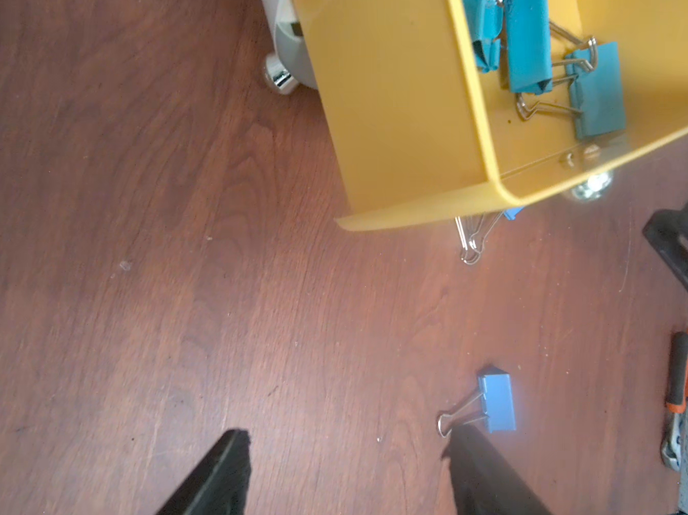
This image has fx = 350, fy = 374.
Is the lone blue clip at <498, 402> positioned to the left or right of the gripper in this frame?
right

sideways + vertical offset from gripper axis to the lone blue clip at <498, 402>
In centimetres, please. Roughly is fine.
right: 13 cm / down: 18 cm

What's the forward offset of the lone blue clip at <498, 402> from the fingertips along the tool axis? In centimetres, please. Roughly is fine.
16 cm

